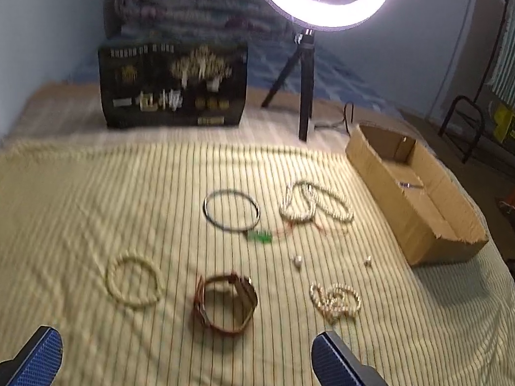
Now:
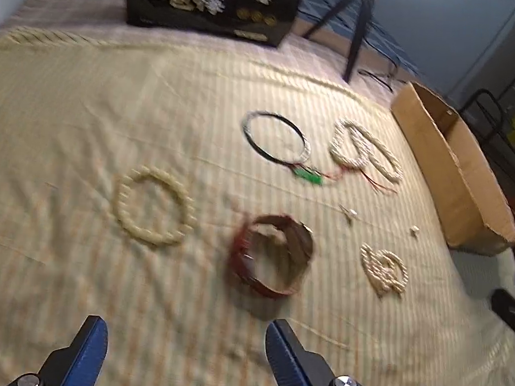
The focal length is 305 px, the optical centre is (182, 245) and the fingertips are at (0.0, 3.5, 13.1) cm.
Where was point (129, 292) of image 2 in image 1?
[120, 340]
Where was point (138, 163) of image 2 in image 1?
[122, 249]
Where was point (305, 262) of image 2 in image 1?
[251, 306]
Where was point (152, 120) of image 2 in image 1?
[131, 214]
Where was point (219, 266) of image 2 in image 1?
[184, 317]
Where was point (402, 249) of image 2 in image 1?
[354, 279]
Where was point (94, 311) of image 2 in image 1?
[94, 355]
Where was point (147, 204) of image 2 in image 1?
[129, 278]
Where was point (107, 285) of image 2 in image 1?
[104, 336]
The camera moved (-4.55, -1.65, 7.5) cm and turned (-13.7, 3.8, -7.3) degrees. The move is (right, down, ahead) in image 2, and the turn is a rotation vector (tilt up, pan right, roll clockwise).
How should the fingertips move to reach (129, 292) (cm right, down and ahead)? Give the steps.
In image 1: (120, 340)
Lens distortion: too large to triangulate
Estimated depth: about 18.9 cm
Right of the camera = (x - centre x) * depth / focal length = (129 - 182) * 18.9 / 305 = -3.3 cm
Down from the camera = (y - centre y) * depth / focal length = (292 - 245) * 18.9 / 305 = 2.9 cm
Offset = (right, down, depth) - fingertips = (-3.3, 2.9, 18.9) - (0.0, 3.5, 13.1) = (-3.3, -0.6, 5.8) cm
Between the fingers? no
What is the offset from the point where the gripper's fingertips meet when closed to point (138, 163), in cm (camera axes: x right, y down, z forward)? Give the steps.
In image 1: (122, 249)
Lens distortion: small
Without the rotation = (122, 249) rotated by (13.7, -3.8, 7.3) degrees = (103, 165)
Shift in x = 103 - 138 = -35 px
Pixels from centre = 103 - 182 = -79 px
Depth = (focal length * move right - pixels from centre * move ahead) / shift = (305 * (-4.55) - (-79) * 7.5) / (-35) = (-1387.75 - (-592.5)) / (-35) = -795.25 / (-35) = 22.7 cm
Right of the camera: about -3.4 cm
Down from the camera: about -6.3 cm
Offset = (right, down, depth) - fingertips = (-3.4, -6.3, 22.7) - (0.0, 3.5, 13.1) = (-3.4, -9.8, 9.6) cm
Between the fingers? no
